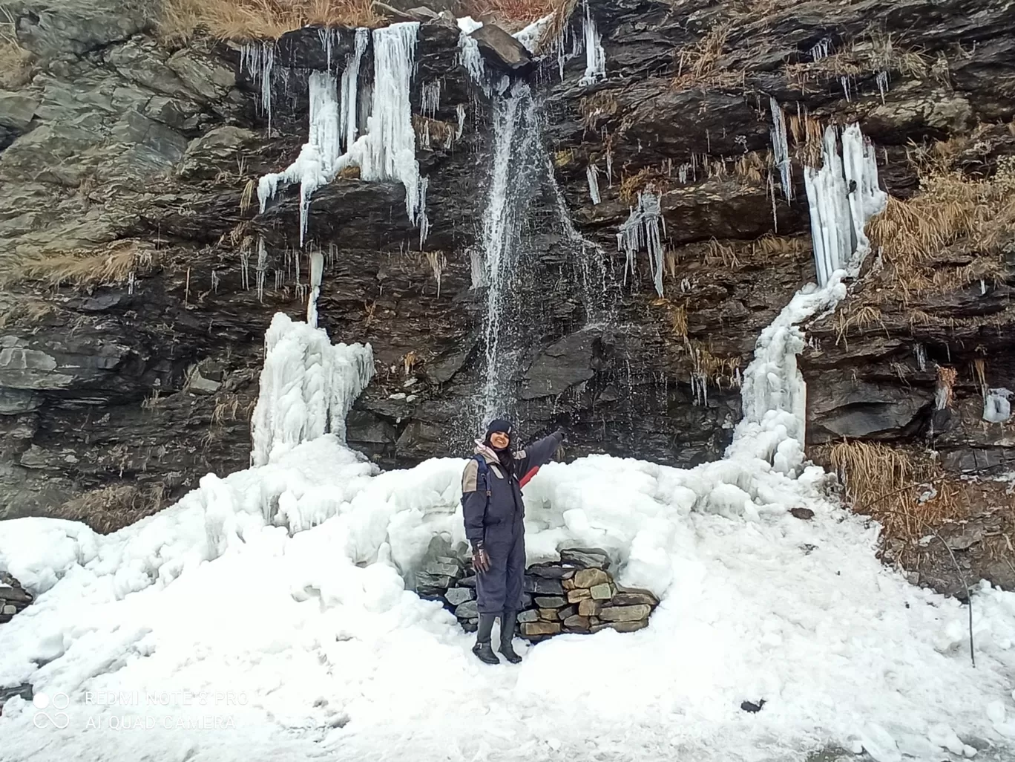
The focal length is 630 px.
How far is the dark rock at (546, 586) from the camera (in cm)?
530.5
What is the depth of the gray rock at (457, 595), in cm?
539.5
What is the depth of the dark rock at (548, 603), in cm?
525.4
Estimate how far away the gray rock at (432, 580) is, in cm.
549.6
